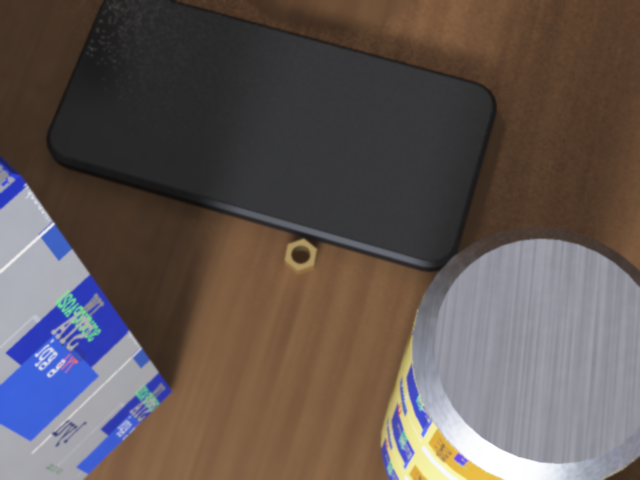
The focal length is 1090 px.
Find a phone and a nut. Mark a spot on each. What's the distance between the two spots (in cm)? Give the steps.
Phone: pixel (276, 129), depth ≈ 36.6 cm
Nut: pixel (296, 248), depth ≈ 35.8 cm
Difference across the image ≈ 4.0 cm
Depth difference = 36.6 - 35.8 = 0.8 cm
Straight-line distance = √(difference across the image² + depth difference²) = √(4.0² + 0.8²) = 4.1 cm
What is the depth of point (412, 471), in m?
0.277
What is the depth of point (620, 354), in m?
0.213
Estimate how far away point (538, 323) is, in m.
0.215
